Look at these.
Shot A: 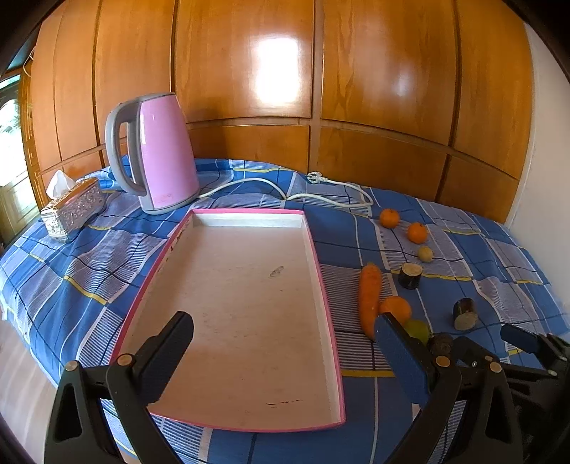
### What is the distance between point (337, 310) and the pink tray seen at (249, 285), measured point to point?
Best guess: 4.1 inches.

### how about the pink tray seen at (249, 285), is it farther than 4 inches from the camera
Yep.

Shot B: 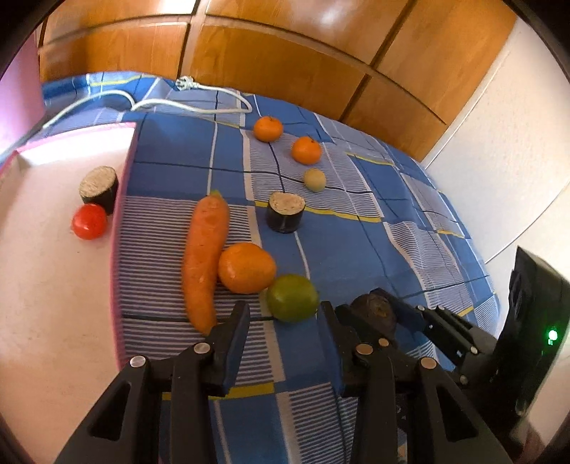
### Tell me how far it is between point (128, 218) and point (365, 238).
Estimated: 9.1 inches.

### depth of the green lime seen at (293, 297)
Its depth is about 5.3 inches.

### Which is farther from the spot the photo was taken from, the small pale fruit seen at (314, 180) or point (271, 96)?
I'd go with point (271, 96).

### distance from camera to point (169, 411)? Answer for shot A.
4.9 inches or so.

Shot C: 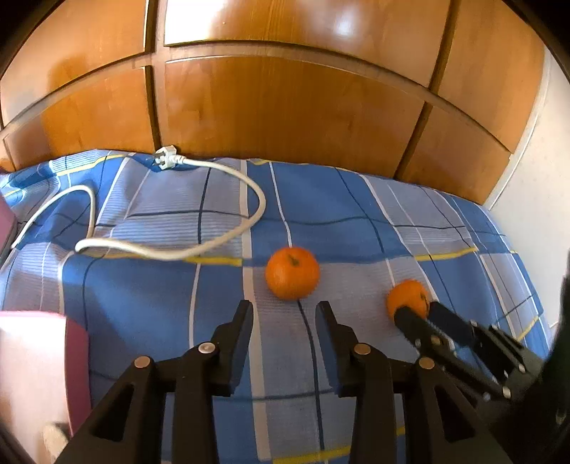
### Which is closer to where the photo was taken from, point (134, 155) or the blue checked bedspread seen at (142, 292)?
The blue checked bedspread seen at (142, 292) is closest.

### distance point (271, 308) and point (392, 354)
~4.1 inches

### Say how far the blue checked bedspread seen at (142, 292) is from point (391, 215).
Looks like 10.7 inches.

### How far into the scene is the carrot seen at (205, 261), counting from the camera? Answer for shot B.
About 5.0 inches from the camera.

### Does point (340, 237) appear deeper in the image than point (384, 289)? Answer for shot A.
Yep.

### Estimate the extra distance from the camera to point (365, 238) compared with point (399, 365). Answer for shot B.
6.3 inches, approximately.

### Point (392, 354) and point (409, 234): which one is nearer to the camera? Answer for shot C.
The nearer one is point (392, 354).

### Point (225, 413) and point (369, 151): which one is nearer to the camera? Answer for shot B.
Point (225, 413) is the nearer one.

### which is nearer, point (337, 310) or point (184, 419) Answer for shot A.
It's point (184, 419).

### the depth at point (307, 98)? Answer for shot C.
9.0 inches, roughly.

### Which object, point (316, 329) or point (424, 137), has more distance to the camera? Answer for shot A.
point (424, 137)

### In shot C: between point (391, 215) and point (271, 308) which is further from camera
Point (391, 215), by depth.

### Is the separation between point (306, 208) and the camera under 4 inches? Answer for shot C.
Nope.

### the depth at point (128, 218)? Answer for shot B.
Somewhere near 5.6 inches.

